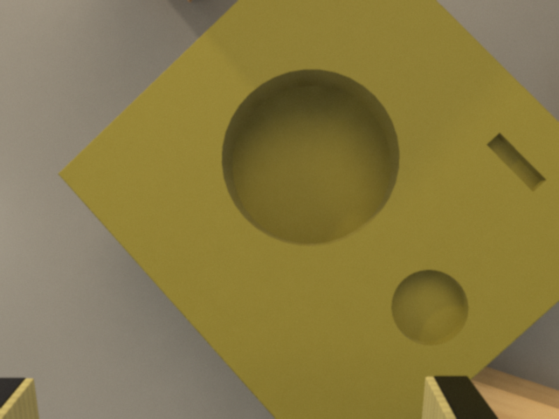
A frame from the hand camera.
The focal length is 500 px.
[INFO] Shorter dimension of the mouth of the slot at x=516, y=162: 5 millimeters
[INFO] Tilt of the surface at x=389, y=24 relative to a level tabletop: 0°
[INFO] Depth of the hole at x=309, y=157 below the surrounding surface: 19 millimeters
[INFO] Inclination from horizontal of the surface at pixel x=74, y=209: 0°
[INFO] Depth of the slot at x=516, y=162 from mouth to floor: 4 millimeters
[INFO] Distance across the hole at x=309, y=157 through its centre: 54 millimeters
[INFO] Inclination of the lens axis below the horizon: 85°
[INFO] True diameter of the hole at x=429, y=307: 22 millimeters
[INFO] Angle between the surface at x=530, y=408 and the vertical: 90°
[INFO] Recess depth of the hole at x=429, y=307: 5 millimeters
